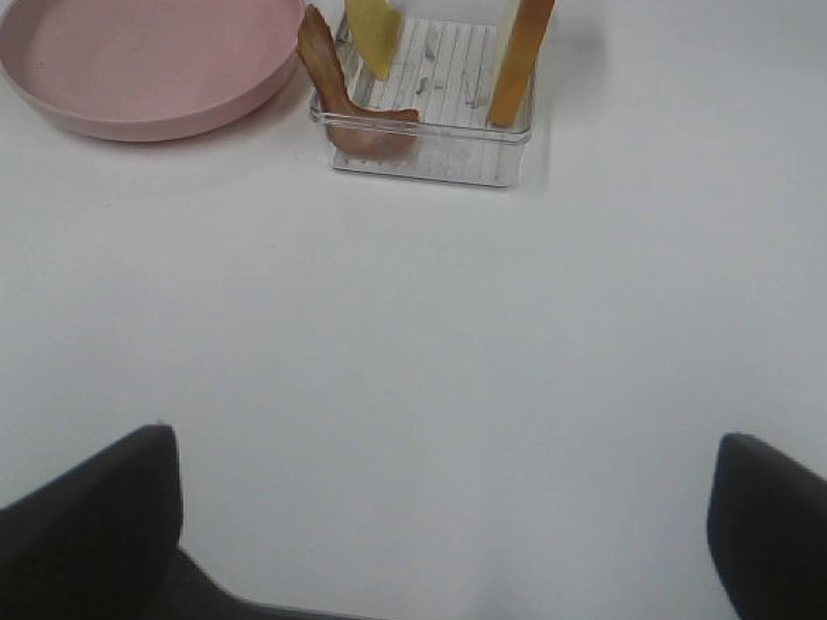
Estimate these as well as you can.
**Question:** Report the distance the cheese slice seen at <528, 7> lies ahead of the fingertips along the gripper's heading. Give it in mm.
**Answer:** 334

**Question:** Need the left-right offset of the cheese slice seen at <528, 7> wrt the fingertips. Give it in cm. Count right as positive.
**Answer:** 5.0

